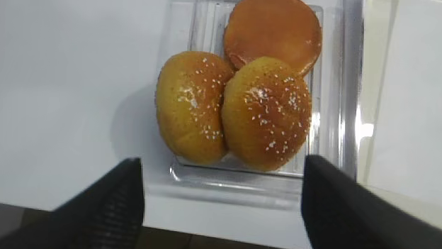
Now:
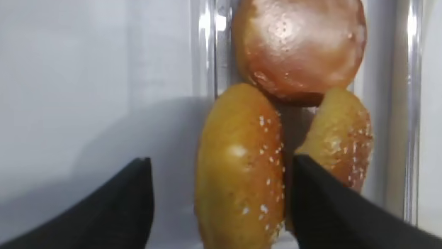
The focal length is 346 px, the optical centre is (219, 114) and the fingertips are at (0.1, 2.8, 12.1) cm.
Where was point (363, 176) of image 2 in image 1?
[281, 111]
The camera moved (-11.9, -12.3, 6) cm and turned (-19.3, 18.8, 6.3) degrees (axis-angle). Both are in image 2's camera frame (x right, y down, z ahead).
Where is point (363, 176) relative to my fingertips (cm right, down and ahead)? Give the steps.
In image 1: (281, 111)
Lens distortion: small
Without the rotation = (281, 111) rotated by (19.3, -18.8, -6.3) degrees = (158, -12)
Disparity in x = 158 - 363 = -205 px
Pixels from centre = 158 - 219 = -61 px
Depth = (focal length * move right - pixels from centre * move ahead) / disparity = (346 * (-11.9) - (-61) * 6) / (-205) = (-4117.4 - (-366)) / (-205) = -3751.4 / (-205) = 18.3 cm
Right of the camera = (x - centre x) * depth / focal length = (363 - 219) * 18.3 / 346 = 7.6 cm
Down from the camera = (y - centre y) * depth / focal length = (176 - 114) * 18.3 / 346 = 3.3 cm
From the fingertips = (right, down, depth) - fingertips = (7.6, 3.3, 18.3) - (0.1, 2.8, 12.1) = (7.5, 0.5, 6.2) cm
Would the fingertips close on that exact spot? no
